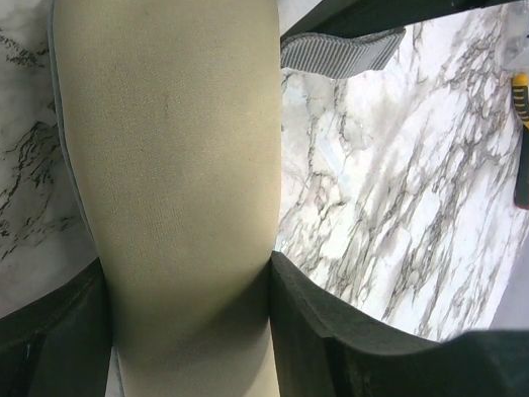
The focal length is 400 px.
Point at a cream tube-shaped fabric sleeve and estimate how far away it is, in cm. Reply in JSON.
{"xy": [169, 51], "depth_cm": 9.9}
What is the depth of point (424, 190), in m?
0.342
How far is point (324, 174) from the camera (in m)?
0.244
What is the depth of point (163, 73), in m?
0.100
